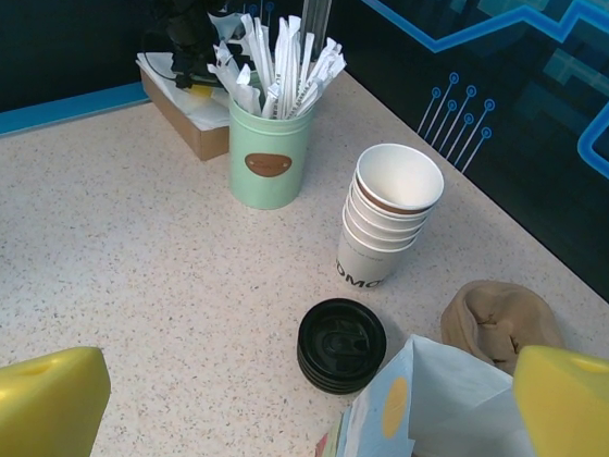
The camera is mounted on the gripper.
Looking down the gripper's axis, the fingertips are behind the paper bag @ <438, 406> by 10.8 centimetres.
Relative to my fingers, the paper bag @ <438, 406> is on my right.
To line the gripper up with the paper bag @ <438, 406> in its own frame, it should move 7.9 centimetres to the right and 14.6 centimetres down.
